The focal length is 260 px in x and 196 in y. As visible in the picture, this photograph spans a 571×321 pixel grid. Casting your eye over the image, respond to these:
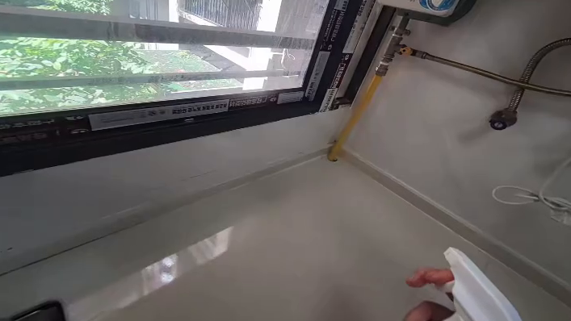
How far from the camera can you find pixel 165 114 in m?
0.523

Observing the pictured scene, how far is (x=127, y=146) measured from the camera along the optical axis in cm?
50.5

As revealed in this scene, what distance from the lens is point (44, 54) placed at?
482.1 centimetres

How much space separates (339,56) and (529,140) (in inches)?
19.60

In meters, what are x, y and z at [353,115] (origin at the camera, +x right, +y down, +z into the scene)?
(0.212, -0.181, 0.794)

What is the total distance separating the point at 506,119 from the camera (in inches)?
18.51

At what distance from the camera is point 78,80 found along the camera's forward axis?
5.408 meters

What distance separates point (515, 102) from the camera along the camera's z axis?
436mm

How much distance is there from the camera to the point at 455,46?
485 mm

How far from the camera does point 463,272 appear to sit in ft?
0.793

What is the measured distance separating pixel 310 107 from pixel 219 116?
23.5cm

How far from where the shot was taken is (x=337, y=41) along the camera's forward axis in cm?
55.8

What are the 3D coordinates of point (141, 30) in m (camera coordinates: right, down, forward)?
(-0.209, -0.247, 0.380)

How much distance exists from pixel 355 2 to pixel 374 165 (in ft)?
1.946

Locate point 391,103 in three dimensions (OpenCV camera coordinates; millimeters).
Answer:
(297, -205, 683)
